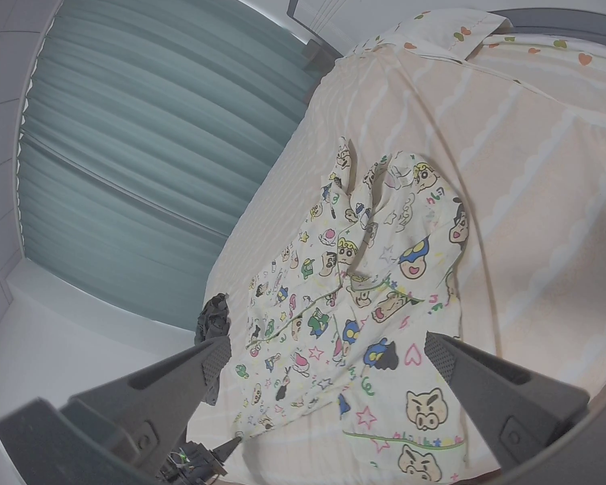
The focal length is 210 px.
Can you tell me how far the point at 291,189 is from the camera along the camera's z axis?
2.564ft

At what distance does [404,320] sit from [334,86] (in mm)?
656

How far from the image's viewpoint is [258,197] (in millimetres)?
1275

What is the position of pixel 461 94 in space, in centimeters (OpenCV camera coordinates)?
(21.9, -20.8, 20.2)

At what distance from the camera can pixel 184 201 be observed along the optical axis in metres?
1.638

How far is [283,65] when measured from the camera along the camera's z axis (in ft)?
4.035

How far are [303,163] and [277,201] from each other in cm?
19.6

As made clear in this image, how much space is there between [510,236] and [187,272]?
236.0cm

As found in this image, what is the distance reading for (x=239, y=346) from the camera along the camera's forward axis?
0.616 m

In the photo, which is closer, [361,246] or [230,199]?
[361,246]

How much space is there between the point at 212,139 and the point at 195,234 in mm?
858

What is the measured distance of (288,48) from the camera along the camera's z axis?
1160 millimetres

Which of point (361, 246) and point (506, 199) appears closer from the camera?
point (506, 199)

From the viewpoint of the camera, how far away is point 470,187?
0.623 ft

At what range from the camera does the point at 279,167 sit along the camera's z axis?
1.130 m

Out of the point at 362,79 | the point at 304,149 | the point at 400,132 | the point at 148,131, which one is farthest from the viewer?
the point at 148,131

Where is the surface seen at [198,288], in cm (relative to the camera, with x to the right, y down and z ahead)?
(-114.8, 50.9, 216.5)

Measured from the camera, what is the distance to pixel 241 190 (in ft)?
5.569

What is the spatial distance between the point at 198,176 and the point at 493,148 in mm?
1805

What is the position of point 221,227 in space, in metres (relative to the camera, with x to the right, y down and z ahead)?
(-0.740, -0.135, 1.846)

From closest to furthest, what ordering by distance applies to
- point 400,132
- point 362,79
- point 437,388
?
point 437,388
point 400,132
point 362,79

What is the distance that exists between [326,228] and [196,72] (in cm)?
157.4

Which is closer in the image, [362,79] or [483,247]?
[483,247]
